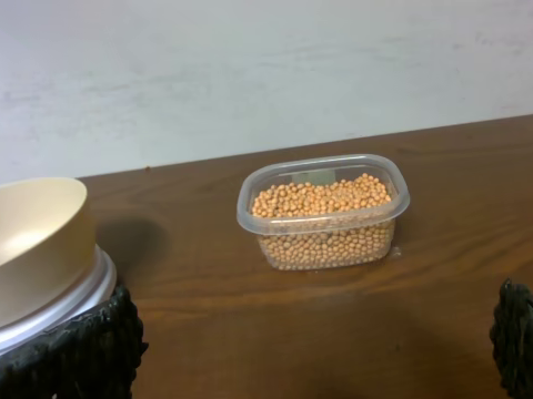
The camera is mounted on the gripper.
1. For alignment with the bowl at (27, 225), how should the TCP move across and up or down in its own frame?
11.8 inches left / 4.3 inches down
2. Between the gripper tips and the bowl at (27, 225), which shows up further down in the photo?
the gripper tips
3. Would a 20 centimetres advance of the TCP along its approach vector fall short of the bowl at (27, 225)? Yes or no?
yes
